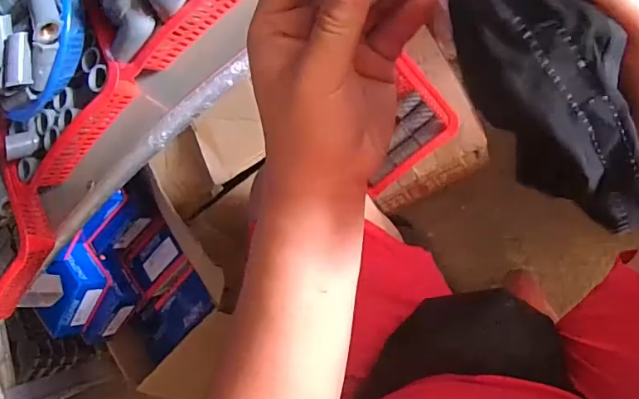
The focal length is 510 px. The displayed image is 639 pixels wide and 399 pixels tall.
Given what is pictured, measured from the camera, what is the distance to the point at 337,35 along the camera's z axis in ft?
0.730

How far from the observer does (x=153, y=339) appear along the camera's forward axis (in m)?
1.044

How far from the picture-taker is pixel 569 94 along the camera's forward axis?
6.83 inches

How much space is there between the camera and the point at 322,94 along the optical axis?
0.768 feet

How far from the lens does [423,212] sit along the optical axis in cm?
108.3

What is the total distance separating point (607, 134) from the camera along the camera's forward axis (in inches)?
7.00
